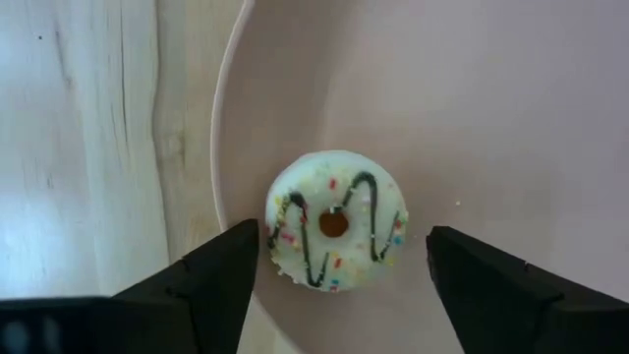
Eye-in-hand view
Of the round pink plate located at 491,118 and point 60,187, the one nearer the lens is the round pink plate located at 491,118.
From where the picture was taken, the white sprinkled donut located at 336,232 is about 4 in away.
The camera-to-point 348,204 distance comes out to 3 in.
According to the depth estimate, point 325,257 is 4 in from the camera.
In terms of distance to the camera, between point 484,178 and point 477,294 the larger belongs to point 484,178.
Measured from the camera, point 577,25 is 4 in away.
